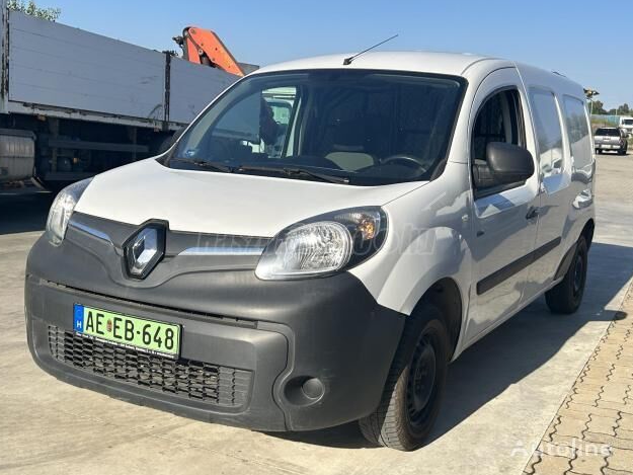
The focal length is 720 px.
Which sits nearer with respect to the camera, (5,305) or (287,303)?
(287,303)

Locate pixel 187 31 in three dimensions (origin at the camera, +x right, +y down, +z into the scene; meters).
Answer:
(-2.76, -4.42, 15.48)

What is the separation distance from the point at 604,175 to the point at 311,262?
999 inches

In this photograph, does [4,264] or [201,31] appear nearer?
[4,264]

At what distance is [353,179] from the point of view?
332cm

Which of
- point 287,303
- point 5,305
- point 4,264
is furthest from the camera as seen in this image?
point 4,264

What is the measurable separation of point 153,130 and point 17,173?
287 centimetres

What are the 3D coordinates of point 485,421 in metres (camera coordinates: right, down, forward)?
(0.87, 0.94, 3.69)

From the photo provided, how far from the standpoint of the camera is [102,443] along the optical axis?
127 inches

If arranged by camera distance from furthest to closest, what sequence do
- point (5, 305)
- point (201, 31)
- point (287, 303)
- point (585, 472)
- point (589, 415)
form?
point (201, 31) → point (5, 305) → point (589, 415) → point (585, 472) → point (287, 303)

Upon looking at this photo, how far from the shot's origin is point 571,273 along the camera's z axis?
5.81 metres

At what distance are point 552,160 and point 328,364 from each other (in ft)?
9.23

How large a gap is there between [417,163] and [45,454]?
2127 millimetres

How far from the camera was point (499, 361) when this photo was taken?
475 cm

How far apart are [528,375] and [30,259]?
299cm

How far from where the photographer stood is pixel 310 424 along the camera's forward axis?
2.77 m

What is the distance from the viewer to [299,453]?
3.22 m

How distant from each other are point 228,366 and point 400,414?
2.74ft

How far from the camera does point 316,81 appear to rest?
13.5 feet

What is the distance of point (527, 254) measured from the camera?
4.33 m

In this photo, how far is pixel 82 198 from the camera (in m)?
3.29

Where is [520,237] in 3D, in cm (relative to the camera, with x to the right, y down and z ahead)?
(117, 0, 414)

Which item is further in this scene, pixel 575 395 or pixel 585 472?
pixel 575 395
